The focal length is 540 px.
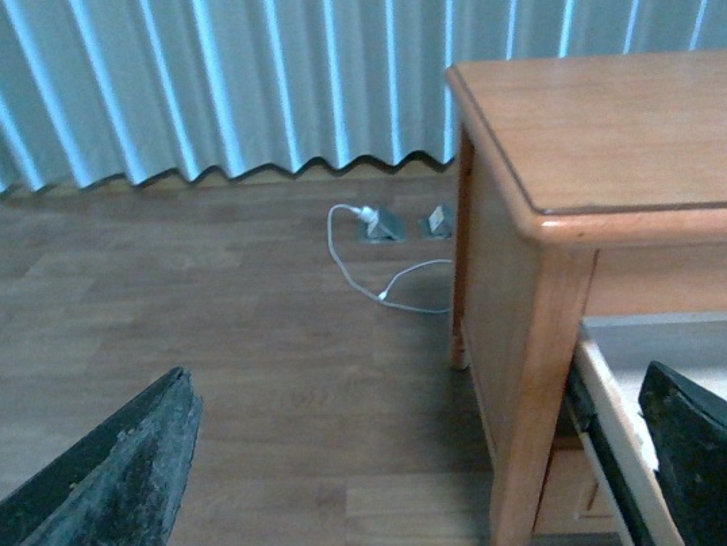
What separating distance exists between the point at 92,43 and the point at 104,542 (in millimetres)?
1651

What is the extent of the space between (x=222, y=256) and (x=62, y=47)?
746 millimetres

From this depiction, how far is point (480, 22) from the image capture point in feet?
4.738

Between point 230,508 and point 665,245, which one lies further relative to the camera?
point 230,508

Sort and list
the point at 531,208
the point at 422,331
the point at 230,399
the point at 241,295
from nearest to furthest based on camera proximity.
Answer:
the point at 531,208, the point at 230,399, the point at 422,331, the point at 241,295

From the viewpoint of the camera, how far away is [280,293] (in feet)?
3.919

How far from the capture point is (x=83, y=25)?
4.579 ft

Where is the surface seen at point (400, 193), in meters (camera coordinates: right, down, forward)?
(0.108, -0.231, 1.582)

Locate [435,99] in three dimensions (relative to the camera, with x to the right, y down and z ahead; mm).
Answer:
(210, -505, 1576)

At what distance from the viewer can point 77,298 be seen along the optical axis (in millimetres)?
1225

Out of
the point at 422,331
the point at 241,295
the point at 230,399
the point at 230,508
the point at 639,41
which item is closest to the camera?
the point at 230,508

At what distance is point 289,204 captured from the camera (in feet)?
5.121

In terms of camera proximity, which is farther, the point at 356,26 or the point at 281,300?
the point at 356,26

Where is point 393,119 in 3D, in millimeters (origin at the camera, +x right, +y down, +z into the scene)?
(89, -451, 1593)

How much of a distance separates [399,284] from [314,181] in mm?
624

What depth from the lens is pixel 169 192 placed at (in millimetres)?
1681

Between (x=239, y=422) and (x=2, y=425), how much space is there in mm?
422

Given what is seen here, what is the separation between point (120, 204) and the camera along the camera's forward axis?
1.627 metres

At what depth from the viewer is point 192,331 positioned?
110.2 cm

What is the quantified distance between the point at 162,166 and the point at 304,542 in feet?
4.301

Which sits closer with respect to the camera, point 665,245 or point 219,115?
point 665,245

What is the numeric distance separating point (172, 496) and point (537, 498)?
529 mm

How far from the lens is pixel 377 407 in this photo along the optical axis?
2.964ft
